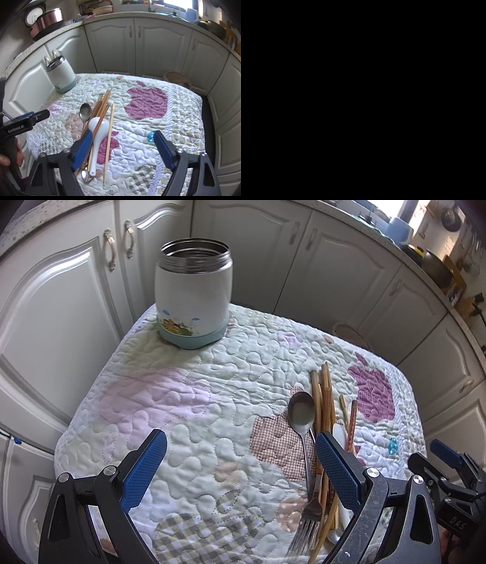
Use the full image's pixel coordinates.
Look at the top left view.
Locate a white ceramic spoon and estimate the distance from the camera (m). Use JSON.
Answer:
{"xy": [98, 133], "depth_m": 0.205}

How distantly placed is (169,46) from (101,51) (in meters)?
0.62

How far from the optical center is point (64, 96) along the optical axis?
1.038 ft

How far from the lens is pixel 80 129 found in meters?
0.23

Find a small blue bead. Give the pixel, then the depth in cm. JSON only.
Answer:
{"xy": [150, 136], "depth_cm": 19.5}

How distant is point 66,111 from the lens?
0.27 metres

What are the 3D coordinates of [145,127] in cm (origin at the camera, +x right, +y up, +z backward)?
(5.6, -4.9, -20.9)

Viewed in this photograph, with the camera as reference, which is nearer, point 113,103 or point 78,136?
point 78,136

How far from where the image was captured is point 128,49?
70.8 centimetres

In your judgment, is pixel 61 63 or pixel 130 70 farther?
pixel 130 70

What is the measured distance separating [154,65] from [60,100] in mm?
801

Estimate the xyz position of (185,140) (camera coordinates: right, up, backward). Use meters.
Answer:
(0.152, -0.079, -0.172)

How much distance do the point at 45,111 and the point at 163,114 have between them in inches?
10.85

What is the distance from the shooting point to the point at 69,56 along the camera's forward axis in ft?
1.85

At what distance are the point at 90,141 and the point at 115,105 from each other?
160 mm

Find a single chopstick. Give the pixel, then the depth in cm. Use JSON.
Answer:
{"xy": [109, 140], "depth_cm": 20.3}

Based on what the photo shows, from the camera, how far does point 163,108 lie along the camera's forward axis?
0.23 metres

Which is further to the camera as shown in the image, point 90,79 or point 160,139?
point 90,79

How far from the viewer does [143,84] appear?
11.17 inches

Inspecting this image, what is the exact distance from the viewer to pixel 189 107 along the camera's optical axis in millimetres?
219
